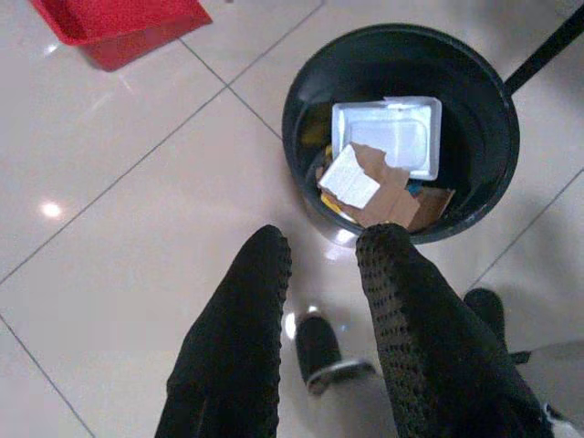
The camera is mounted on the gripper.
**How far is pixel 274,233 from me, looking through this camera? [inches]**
3.9

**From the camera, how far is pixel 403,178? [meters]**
0.521

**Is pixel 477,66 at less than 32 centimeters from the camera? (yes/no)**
No

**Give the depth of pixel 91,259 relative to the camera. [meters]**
0.631

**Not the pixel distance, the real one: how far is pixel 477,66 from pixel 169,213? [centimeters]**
51.6

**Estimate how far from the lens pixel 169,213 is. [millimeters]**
650

